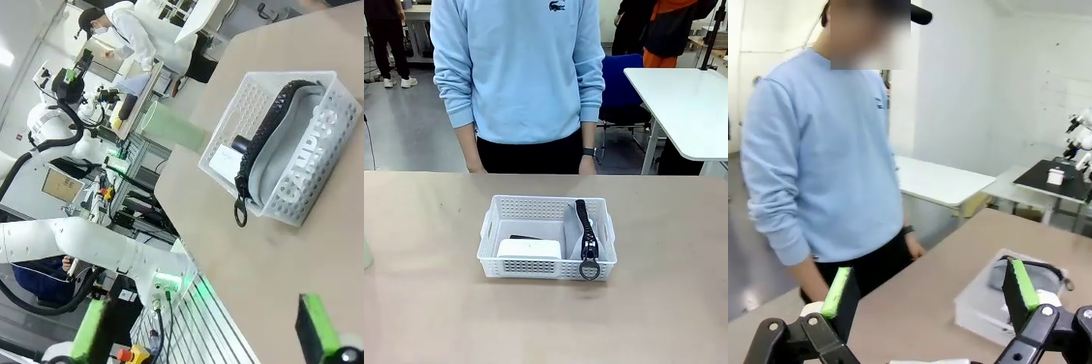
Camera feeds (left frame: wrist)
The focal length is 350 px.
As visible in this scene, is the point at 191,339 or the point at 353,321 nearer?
the point at 353,321

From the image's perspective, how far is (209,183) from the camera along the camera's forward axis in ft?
2.619

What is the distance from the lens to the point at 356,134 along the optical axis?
433mm

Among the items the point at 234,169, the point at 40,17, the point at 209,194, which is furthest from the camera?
the point at 40,17

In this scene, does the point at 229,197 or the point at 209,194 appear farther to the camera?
the point at 209,194

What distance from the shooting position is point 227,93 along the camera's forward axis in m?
0.933

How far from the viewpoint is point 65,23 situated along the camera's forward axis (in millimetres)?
4917

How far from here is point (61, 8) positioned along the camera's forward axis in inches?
190.65

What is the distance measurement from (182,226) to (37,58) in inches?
203.08

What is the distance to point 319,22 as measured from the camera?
2.119ft

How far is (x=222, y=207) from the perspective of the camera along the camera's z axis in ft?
2.270

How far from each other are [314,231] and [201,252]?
0.298 m

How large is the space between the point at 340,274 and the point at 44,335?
4193mm

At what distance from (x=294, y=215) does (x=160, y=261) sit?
1.965 ft

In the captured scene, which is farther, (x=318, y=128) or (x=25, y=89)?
(x=25, y=89)

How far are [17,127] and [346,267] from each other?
224.60 inches

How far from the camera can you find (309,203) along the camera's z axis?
0.454 m

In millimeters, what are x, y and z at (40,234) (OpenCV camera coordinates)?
(-362, 133, 843)

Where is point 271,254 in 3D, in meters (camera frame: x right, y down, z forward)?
(0.132, 0.107, 0.496)

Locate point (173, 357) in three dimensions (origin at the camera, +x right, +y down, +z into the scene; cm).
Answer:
(-2.3, 46.8, 85.4)

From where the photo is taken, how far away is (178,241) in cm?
113.4

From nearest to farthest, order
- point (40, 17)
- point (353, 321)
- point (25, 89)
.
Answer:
1. point (353, 321)
2. point (40, 17)
3. point (25, 89)

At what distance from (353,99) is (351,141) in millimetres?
58
